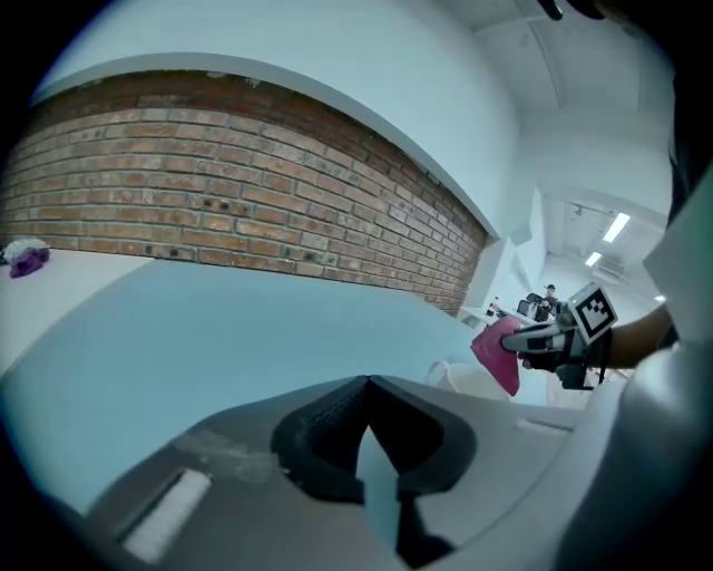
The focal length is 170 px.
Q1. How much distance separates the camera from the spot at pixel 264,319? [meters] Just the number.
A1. 0.310

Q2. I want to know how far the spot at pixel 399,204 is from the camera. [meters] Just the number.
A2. 0.752

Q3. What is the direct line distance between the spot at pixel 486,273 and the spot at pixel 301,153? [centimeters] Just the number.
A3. 160.6

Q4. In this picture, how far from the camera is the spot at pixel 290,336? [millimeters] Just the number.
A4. 290

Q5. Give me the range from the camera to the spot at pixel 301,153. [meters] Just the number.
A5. 0.478

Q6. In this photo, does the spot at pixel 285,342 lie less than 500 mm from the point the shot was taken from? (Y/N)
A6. Y

